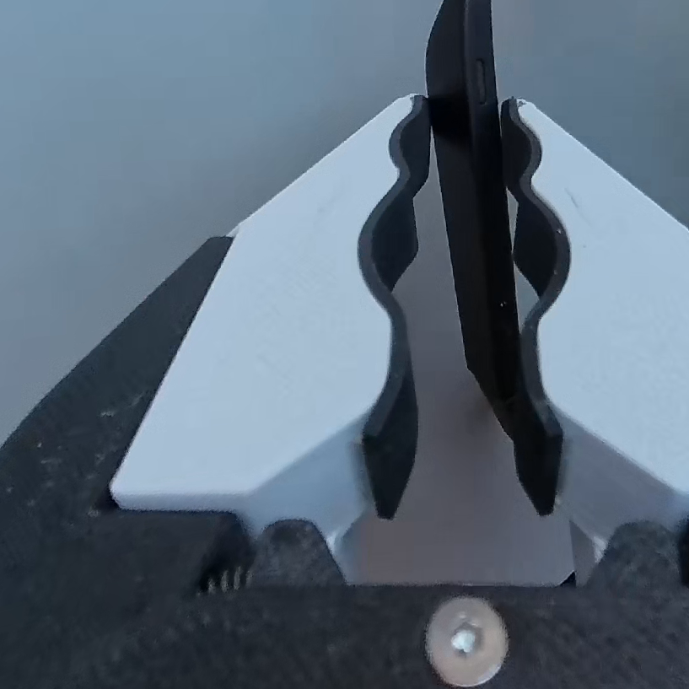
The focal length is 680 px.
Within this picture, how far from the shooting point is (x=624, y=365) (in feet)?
0.25

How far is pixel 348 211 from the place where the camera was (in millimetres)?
101

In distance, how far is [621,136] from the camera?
7.71 inches

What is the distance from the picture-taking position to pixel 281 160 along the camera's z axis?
0.560 feet

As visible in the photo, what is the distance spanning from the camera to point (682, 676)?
5.2 centimetres

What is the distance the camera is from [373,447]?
75 millimetres

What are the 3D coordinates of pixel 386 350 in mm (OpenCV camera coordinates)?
(6, 0, 82)

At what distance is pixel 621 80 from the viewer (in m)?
0.19

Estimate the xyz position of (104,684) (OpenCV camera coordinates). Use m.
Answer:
(-0.016, 0.022, 0.059)

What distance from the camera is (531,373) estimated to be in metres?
0.08

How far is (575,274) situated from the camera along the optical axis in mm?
86
